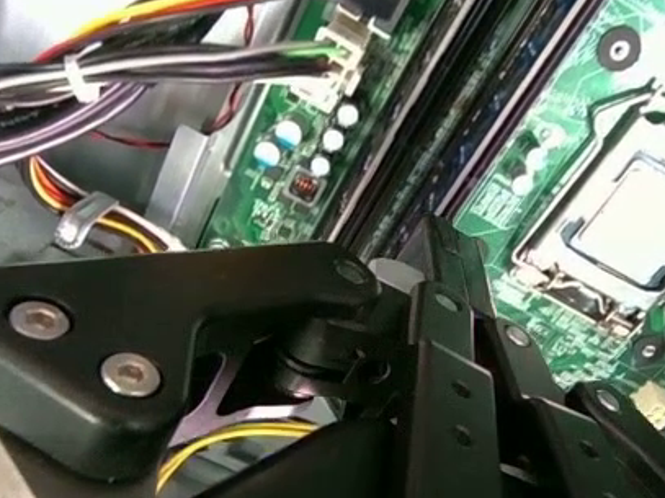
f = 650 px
Question: Please tell me the depth of pixel (209, 168) as seen from the camera. Answer in centimetres. Answer in JSON.
Answer: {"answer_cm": 22.3}

Question: Distance of pixel (466, 322) from camera < 19 cm? Answer in JSON.
Answer: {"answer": true}

Question: Give me the depth of pixel (69, 134). Answer in centimetres. Answer in JSON.
Answer: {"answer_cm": 15.9}

